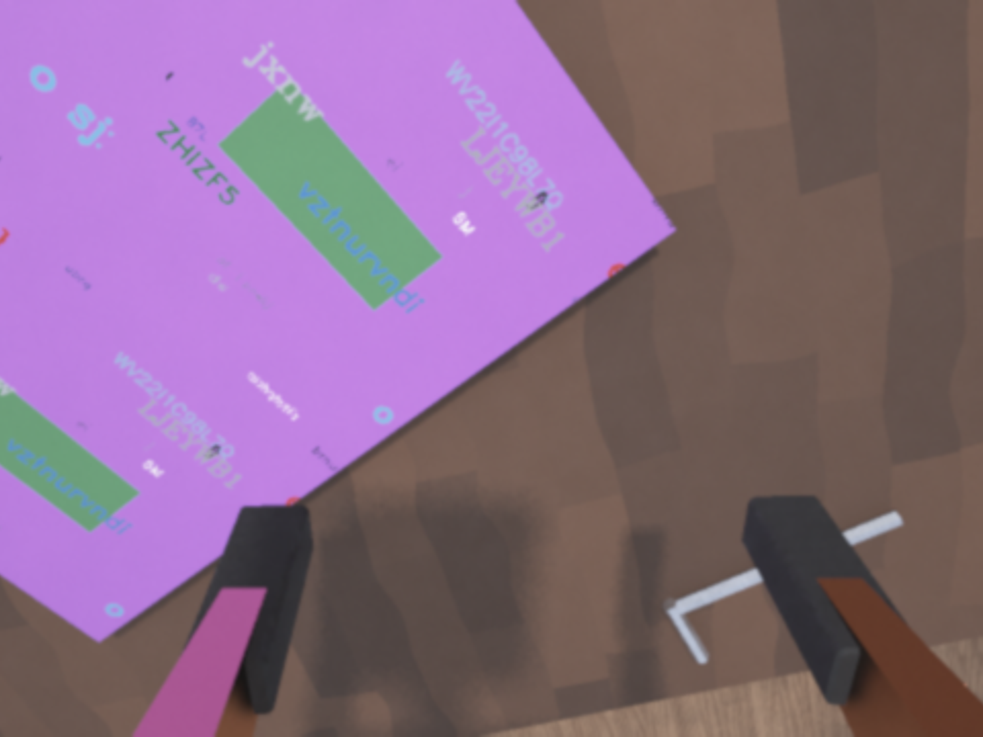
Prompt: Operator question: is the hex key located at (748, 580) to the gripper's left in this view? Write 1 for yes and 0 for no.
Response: 0

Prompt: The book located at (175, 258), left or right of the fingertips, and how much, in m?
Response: Left: 0.068 meters

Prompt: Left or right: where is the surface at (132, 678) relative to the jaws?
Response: Left

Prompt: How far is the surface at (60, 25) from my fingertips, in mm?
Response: Around 120 millimeters

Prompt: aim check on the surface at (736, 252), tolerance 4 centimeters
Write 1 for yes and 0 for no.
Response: 0

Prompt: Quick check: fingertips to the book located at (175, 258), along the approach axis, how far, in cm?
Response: Around 5.8 centimeters

